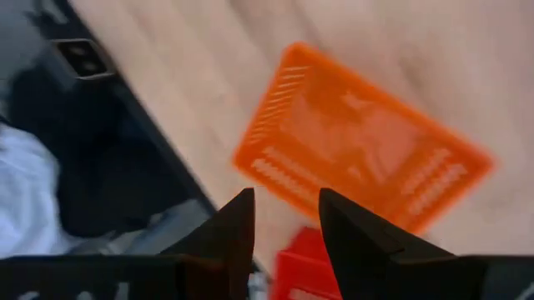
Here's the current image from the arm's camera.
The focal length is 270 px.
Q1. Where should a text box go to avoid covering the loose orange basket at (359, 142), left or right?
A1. left

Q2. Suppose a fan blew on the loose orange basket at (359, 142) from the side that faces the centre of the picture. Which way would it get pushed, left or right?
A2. right

